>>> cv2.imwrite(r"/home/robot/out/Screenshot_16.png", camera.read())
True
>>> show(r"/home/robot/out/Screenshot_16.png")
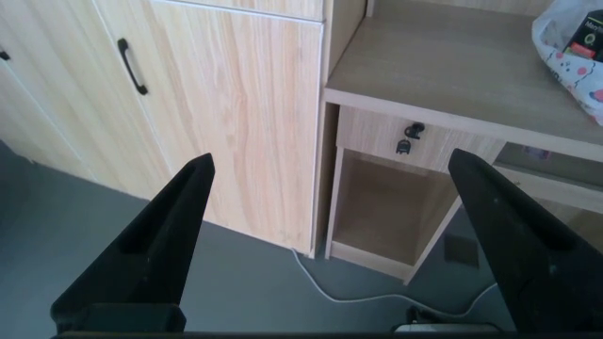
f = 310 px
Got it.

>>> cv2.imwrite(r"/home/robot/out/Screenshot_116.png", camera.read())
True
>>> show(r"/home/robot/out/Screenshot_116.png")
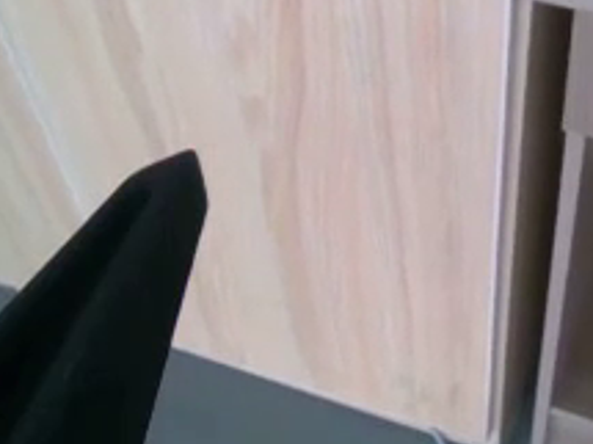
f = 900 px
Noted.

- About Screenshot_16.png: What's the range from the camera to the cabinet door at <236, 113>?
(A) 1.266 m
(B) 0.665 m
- B
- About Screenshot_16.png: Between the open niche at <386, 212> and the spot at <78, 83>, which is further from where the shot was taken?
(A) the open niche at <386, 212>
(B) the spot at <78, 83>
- A
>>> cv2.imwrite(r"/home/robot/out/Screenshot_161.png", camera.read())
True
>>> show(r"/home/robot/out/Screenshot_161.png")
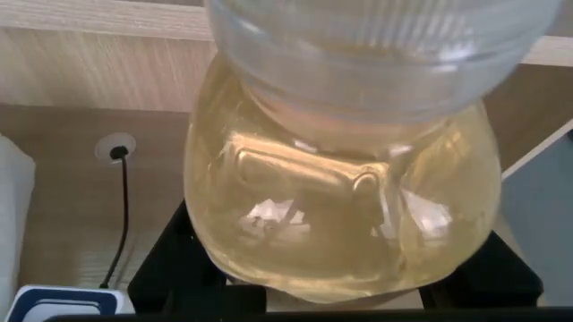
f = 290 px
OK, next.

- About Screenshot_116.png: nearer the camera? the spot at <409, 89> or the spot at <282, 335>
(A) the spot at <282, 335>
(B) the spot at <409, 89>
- B
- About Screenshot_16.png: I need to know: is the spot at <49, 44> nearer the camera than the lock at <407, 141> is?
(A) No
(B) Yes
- A
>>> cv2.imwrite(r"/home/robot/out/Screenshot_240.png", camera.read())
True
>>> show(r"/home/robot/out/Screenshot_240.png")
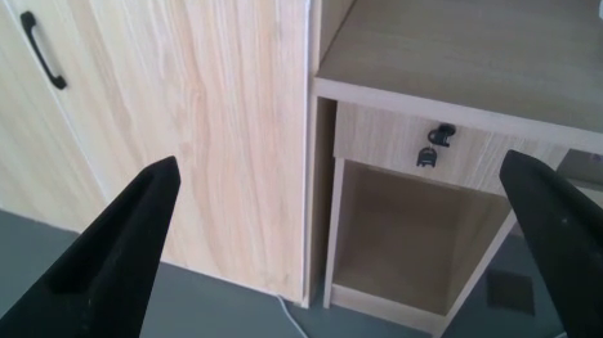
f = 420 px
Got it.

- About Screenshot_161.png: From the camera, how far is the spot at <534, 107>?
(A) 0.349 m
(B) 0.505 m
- A
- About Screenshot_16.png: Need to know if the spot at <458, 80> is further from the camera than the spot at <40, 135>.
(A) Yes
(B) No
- B
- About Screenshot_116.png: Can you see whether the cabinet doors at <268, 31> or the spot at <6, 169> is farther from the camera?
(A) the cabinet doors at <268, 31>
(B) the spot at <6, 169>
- B
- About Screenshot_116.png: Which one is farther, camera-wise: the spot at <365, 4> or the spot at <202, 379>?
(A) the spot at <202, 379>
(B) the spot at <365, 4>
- A
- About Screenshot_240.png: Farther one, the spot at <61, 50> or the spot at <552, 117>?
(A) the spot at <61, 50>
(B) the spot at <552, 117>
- A
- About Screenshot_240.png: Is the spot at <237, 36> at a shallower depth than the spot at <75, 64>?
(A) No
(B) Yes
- B
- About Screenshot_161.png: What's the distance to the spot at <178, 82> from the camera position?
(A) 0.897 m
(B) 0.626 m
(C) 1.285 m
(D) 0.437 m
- D
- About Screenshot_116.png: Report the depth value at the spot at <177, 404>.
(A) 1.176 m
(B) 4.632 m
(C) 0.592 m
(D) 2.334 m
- A
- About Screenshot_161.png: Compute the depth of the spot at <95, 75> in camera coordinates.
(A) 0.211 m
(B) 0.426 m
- B
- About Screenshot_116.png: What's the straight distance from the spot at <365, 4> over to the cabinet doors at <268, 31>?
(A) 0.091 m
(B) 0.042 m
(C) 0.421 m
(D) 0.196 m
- A
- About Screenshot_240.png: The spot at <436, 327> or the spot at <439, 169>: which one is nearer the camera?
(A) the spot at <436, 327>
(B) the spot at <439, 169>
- B
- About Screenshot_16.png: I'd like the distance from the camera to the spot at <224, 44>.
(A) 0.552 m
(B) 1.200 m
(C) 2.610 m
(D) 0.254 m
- A
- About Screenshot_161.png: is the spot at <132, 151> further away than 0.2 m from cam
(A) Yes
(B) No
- A
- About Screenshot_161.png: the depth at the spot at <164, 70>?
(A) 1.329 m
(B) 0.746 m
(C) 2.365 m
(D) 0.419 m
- D
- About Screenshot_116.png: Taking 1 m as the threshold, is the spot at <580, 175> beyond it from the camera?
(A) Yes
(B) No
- B
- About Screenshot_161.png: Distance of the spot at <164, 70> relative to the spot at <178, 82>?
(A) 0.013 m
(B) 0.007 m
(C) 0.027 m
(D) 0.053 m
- C
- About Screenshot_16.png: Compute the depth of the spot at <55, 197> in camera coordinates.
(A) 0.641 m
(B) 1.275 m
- B
